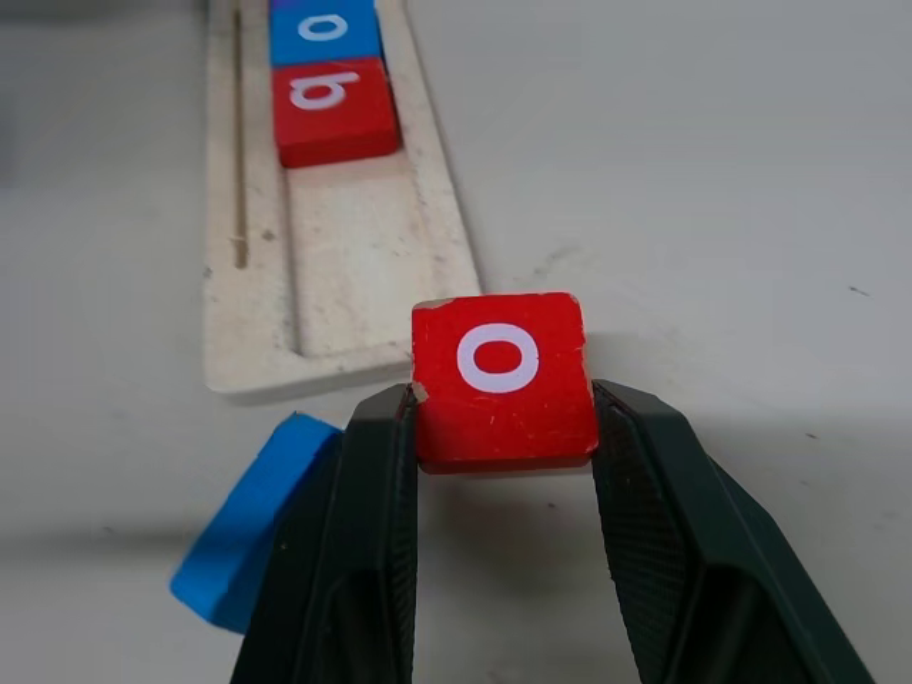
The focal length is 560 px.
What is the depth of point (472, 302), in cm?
10.4
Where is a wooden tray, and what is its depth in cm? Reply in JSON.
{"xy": [374, 308], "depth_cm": 12.8}
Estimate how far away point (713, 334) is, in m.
0.124
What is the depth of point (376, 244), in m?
0.138
